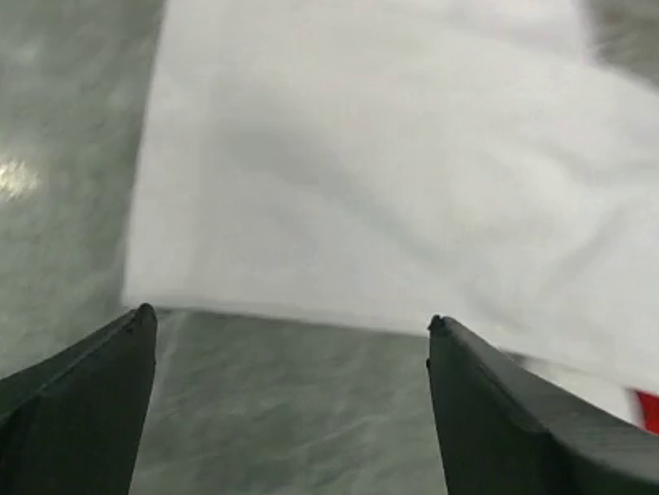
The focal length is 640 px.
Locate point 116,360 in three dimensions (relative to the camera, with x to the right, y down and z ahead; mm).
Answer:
(-41, 22, 120)

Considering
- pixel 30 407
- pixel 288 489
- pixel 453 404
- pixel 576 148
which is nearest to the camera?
pixel 30 407

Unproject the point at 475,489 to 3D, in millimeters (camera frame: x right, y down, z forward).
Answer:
(25, 41, 108)

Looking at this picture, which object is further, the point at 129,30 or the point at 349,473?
the point at 349,473

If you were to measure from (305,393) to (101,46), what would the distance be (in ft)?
0.544

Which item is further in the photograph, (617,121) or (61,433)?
(617,121)

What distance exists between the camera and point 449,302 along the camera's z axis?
0.310 metres

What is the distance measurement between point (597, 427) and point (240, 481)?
0.211 meters

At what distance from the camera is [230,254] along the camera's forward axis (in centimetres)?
26.6

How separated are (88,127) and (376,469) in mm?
195

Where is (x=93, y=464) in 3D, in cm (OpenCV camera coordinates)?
(-4.1, 3.8, 10.9)

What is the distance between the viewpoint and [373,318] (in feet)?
0.966

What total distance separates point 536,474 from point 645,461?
0.015 m

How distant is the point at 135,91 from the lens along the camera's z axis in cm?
25.1

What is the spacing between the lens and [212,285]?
0.263 meters

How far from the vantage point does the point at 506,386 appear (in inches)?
3.92

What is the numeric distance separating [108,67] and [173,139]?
37 millimetres

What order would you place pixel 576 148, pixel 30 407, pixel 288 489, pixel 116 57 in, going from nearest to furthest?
pixel 30 407 < pixel 116 57 < pixel 288 489 < pixel 576 148

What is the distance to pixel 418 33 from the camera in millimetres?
304

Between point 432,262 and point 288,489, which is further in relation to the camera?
point 432,262

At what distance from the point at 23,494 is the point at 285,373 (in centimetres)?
19.5

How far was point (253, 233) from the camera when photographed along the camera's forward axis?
0.271 meters

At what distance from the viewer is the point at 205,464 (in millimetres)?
261
